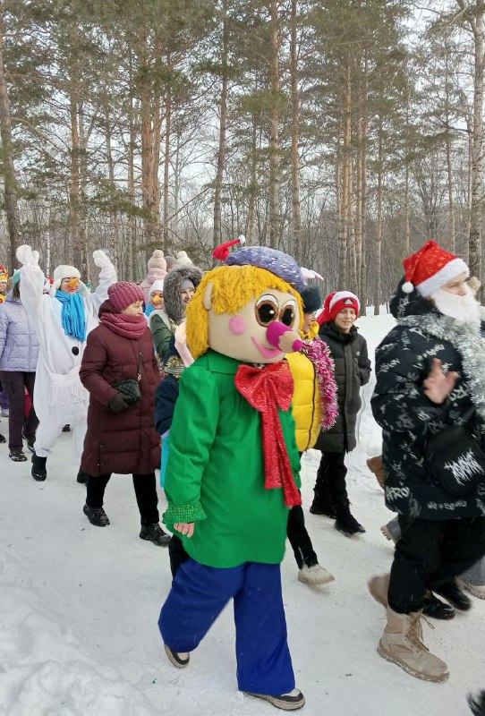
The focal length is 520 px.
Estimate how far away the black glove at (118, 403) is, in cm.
362.1
